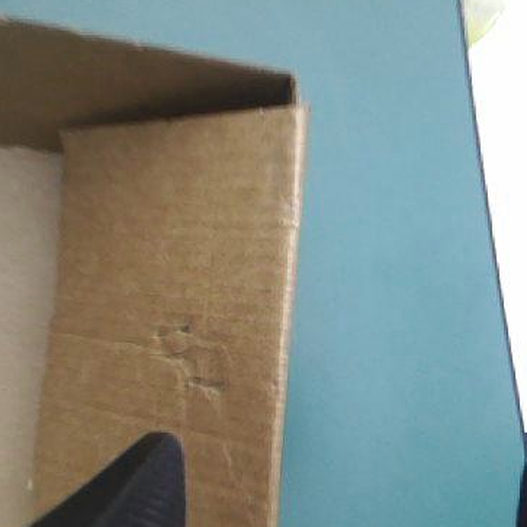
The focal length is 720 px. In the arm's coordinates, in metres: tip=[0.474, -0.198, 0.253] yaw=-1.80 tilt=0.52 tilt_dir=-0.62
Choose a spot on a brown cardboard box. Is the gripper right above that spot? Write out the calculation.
Brown cardboard box: at (183, 147)
Spot straight below the gripper: (291, 447)
Offset right in the picture: about -0.031 m
Offset up in the picture: about 0.085 m
Picture right, in the arm's axes = (cos(yaw), sin(yaw)) = (cos(-1.80), sin(-1.80)) = (-0.227, -0.974)
Picture up, in the arm's axes = (-sin(yaw), cos(yaw)) = (0.974, -0.227)
Move = offset right * picture right + offset up * picture up = -0.031 * (-0.227, -0.974) + 0.085 * (0.974, -0.227) = (0.090, 0.011) m
Goal = tip + move = (0.474, -0.198) + (0.090, 0.011) = (0.564, -0.187) m
Length of the move = sqrt(0.090^2 + 0.011^2) = 0.091 m
Lined up (within 0.02 m)? 0.091 >= 0.02, so no
